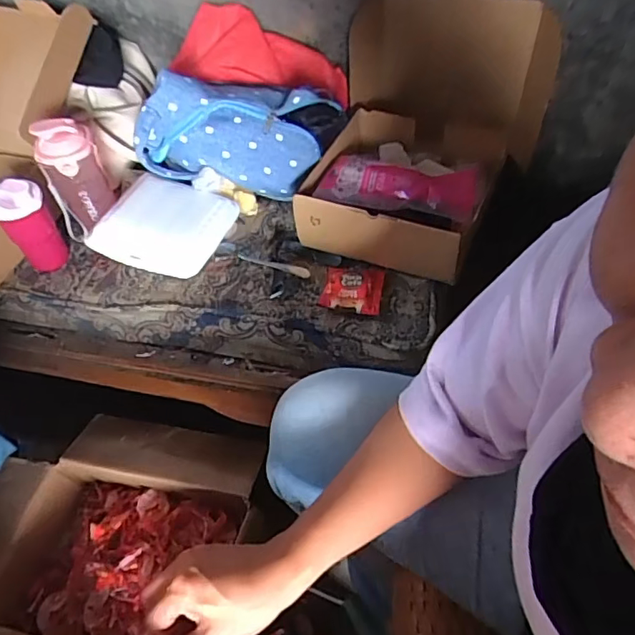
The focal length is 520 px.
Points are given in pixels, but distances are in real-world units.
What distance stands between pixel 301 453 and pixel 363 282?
0.312 metres

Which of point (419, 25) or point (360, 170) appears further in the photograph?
point (419, 25)

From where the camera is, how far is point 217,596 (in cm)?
38.8

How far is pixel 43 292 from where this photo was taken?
2.606 feet

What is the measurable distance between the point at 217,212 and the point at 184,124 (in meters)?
0.133

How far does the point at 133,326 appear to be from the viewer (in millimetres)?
775

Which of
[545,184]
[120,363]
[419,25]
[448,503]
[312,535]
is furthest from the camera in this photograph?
[545,184]

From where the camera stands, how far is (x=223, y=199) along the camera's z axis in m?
0.811

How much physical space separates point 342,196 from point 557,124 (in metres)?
0.424

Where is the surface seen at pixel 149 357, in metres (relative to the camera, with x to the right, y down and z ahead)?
(-0.250, 0.060, 0.776)

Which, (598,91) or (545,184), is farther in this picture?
(545,184)

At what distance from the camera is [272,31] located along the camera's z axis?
2.897ft

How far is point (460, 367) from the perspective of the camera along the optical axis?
1.437ft

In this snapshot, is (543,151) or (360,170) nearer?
(360,170)

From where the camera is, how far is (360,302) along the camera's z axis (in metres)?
0.727

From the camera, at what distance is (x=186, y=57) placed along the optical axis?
862mm

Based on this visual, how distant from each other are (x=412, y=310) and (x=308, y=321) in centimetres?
14.7

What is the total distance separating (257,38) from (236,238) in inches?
13.19

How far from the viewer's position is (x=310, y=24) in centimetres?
88.1

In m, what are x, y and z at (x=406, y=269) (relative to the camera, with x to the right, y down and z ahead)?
(0.133, -0.072, 0.773)

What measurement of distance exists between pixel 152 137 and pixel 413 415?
571mm

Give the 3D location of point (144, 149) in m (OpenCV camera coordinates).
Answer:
(-0.258, -0.251, 0.775)

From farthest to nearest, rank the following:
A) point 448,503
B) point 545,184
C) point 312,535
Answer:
point 545,184, point 448,503, point 312,535
